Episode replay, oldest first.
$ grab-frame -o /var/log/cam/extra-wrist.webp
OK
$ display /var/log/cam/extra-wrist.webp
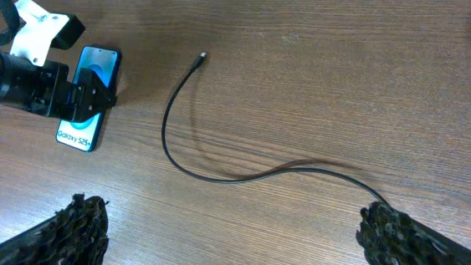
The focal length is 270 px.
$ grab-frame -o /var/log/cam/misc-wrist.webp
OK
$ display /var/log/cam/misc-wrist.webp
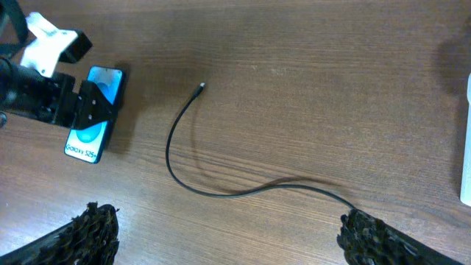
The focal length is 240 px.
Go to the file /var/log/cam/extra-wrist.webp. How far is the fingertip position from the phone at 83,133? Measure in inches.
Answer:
15.0
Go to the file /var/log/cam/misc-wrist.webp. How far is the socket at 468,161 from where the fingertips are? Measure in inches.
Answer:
12.3
